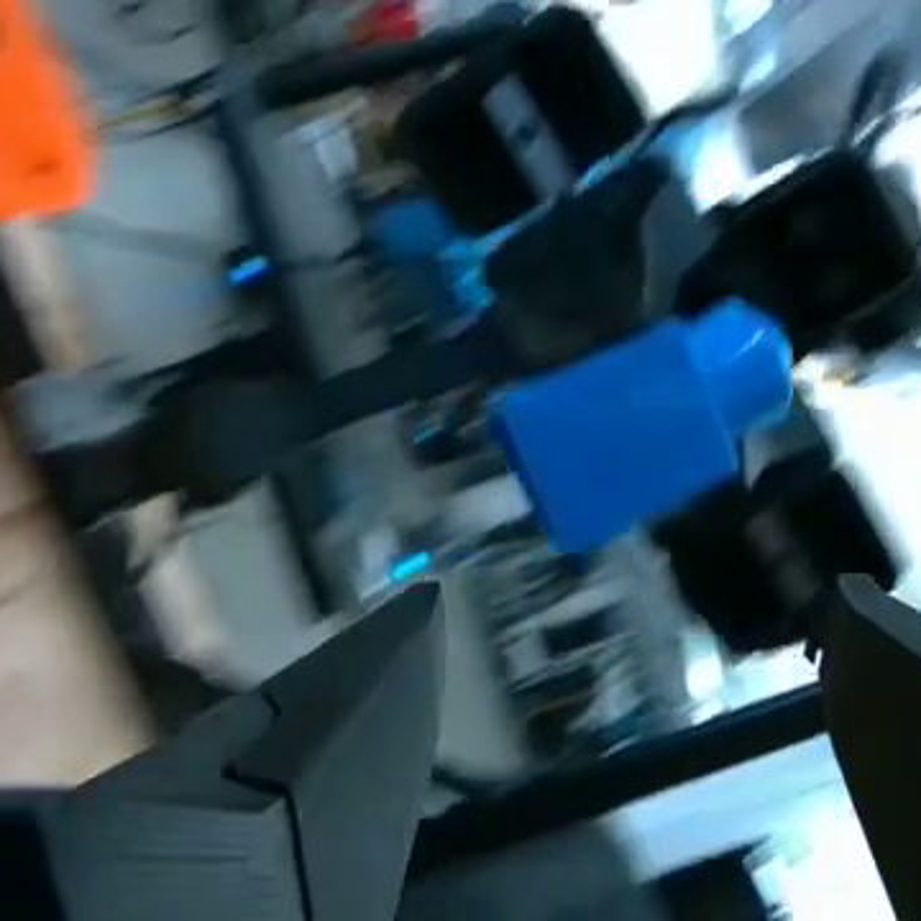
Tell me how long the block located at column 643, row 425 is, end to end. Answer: 2.1 inches.
